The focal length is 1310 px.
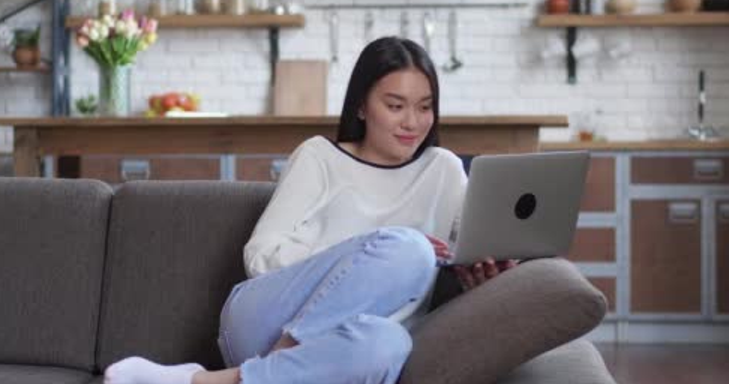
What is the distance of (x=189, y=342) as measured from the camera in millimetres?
2688

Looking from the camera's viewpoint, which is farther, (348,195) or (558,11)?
(558,11)

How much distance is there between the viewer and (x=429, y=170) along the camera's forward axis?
2.71 meters

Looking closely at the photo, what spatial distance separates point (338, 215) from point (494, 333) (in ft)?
1.82

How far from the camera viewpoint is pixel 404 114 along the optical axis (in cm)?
268

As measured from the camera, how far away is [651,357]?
17.3ft

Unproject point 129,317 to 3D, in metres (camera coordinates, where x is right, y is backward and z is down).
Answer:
(-0.49, -2.72, 0.26)

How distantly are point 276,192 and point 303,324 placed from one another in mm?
420

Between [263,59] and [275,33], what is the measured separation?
0.48 feet

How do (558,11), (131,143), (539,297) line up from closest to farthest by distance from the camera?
(539,297) → (131,143) → (558,11)

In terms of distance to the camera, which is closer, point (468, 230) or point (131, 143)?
point (468, 230)

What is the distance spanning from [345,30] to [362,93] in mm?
3874

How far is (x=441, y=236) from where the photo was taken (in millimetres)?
2717

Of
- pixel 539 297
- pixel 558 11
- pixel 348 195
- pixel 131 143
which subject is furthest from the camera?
pixel 558 11

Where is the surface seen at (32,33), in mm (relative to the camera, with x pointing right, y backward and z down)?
(-1644, -6511, -783)

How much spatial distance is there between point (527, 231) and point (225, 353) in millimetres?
612

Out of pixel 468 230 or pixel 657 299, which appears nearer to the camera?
pixel 468 230

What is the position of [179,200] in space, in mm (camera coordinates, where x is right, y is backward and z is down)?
(-397, -2811, 18)

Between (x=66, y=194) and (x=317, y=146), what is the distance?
0.57 meters

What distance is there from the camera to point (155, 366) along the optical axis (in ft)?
7.67

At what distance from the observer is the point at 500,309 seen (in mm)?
2236

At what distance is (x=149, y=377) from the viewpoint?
7.60ft

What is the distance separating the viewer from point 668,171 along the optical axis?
5735 mm
